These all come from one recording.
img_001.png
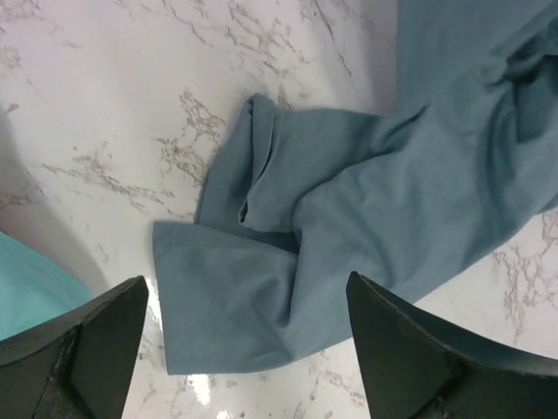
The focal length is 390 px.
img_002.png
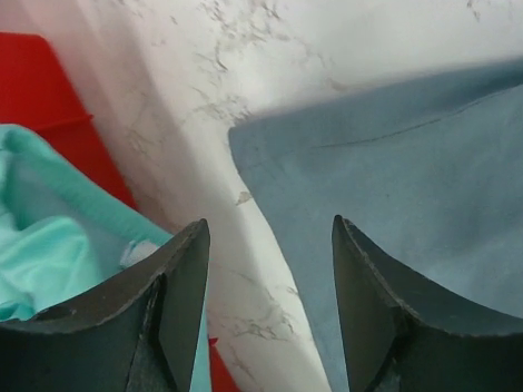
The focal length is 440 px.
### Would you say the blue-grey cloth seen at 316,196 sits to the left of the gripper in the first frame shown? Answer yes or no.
no

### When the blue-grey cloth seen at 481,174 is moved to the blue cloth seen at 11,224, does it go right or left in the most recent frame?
left

